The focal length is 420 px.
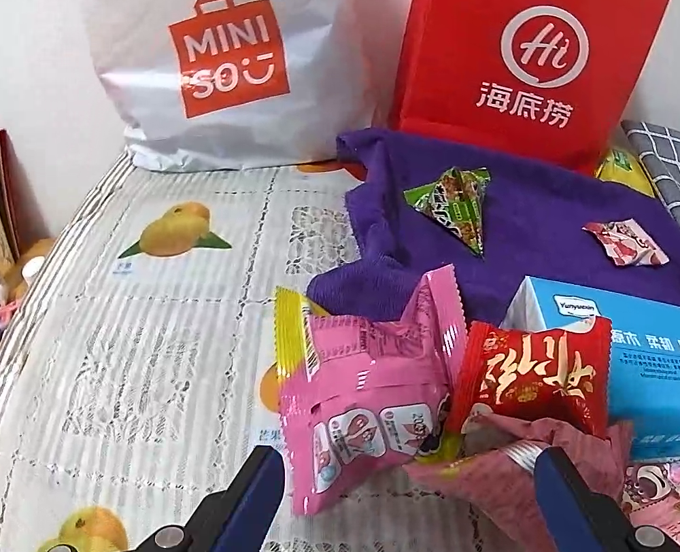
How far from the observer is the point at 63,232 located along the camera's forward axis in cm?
30.7

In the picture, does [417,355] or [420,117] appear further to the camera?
[420,117]

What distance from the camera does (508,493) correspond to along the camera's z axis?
123mm

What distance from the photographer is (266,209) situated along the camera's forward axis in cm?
33.1

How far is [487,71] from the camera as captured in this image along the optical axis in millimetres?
334

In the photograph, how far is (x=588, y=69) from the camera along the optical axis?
0.313 m

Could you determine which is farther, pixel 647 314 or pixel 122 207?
pixel 122 207

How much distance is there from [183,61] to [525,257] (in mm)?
326

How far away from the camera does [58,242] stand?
29.5cm

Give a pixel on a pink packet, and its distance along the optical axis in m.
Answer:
(368, 402), 0.155 m

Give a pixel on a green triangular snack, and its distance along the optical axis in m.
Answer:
(457, 202), 0.289 m

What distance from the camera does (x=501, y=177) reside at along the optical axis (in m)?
0.386

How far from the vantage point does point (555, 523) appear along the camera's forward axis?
77mm

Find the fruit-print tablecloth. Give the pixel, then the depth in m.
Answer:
(143, 416), 0.195 m

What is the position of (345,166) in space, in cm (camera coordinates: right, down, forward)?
(0.3, -10.5, 38.9)

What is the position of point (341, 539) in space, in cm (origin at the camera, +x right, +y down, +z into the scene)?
(-0.3, 11.4, 15.7)

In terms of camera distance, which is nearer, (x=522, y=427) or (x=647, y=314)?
(x=522, y=427)

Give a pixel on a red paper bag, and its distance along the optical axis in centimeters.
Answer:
(525, 56), 31.7 centimeters

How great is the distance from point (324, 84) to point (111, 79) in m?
0.195

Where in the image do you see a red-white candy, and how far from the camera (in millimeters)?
(623, 243), 323 millimeters

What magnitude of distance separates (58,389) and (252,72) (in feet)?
0.871

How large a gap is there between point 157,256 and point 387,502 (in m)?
0.225

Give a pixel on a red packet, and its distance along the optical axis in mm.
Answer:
(535, 378), 147 mm
